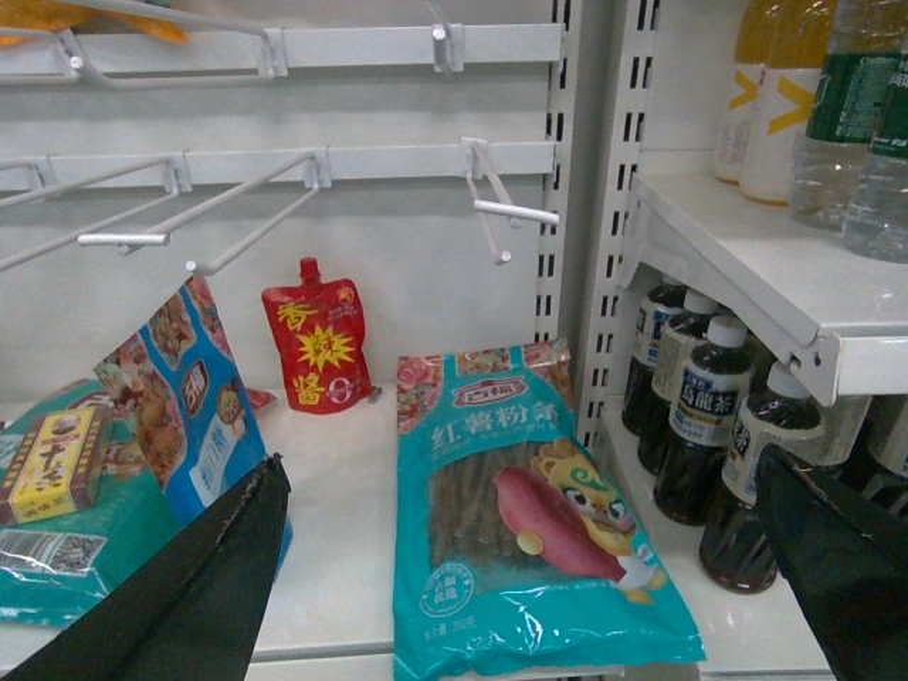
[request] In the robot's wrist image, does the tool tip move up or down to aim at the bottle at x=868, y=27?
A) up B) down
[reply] A)
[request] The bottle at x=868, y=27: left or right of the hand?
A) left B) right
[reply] B)
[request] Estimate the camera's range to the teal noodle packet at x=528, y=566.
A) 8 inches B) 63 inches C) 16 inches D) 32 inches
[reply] C)
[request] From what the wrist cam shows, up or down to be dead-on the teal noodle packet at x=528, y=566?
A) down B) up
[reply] A)
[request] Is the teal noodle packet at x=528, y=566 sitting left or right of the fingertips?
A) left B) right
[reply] B)
